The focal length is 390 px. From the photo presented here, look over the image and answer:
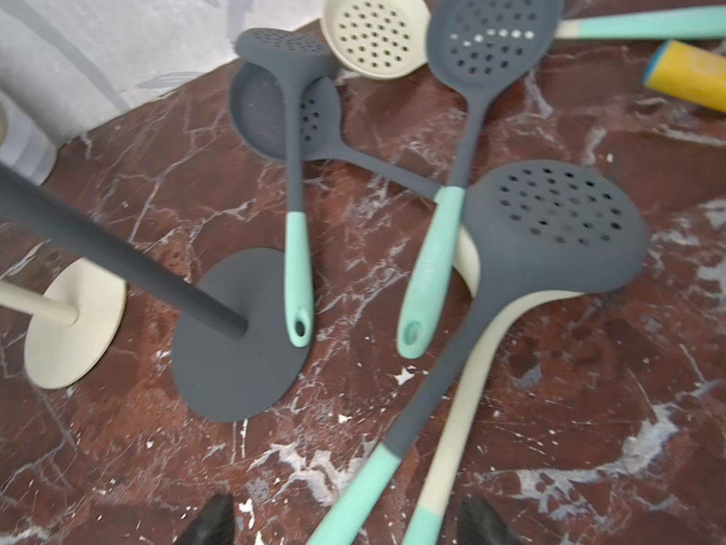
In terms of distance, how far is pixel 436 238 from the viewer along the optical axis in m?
0.233

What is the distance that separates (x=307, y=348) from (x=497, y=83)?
24.3cm

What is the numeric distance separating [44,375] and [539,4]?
21.55 inches

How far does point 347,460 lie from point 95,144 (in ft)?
1.742

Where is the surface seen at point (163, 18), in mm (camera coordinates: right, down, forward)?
(-244, -287, 474)

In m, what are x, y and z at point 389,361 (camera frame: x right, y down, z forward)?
(0.018, 0.058, 0.271)

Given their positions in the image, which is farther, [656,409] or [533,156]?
[533,156]

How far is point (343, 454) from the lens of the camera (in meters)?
0.255

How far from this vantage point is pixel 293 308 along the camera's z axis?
0.949 feet

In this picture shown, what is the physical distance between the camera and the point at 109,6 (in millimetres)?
456

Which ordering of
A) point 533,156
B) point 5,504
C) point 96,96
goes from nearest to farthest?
point 533,156
point 5,504
point 96,96

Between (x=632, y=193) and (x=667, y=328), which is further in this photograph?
(x=632, y=193)

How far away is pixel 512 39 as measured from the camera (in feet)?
1.077

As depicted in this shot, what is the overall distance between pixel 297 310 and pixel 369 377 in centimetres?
7.0

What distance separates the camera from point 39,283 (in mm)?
448

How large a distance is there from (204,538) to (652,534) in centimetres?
22.2

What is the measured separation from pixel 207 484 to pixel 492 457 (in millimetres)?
202

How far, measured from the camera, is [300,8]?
481mm

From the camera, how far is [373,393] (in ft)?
0.871

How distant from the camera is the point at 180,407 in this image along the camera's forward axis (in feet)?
1.023

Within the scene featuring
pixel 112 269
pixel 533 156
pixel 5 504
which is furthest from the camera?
pixel 5 504

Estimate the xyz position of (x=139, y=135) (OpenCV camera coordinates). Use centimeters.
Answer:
(-28.9, -16.4, 49.5)

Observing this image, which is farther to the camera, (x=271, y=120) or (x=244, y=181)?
(x=244, y=181)
